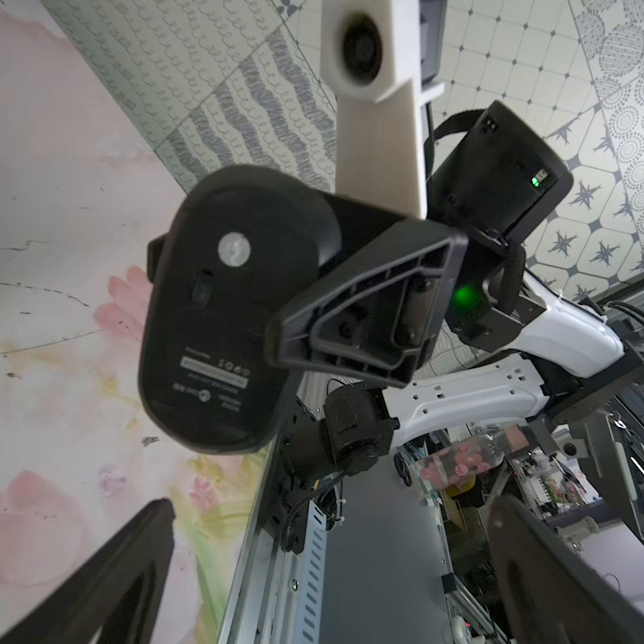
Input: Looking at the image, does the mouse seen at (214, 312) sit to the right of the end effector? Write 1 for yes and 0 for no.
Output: 0
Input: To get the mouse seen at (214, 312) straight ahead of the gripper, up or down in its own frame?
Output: up
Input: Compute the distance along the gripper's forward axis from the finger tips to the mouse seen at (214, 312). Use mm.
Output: 47
